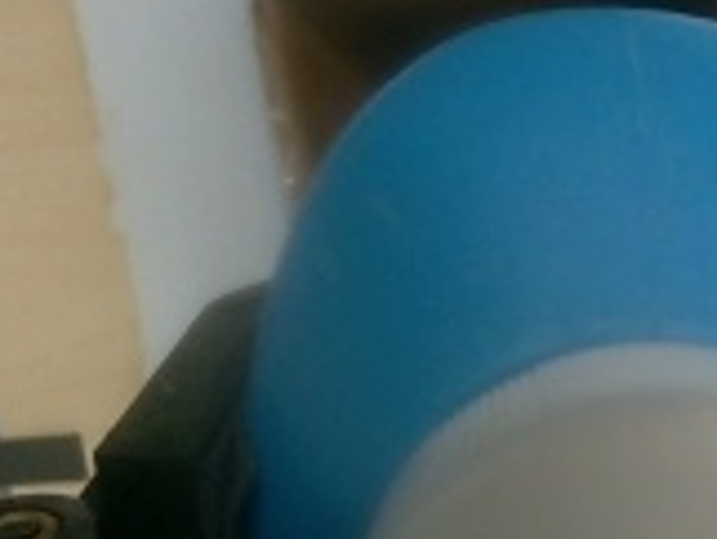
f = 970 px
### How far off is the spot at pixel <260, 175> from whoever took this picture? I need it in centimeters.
38.2

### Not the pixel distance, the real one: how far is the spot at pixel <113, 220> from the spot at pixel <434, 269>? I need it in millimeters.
348

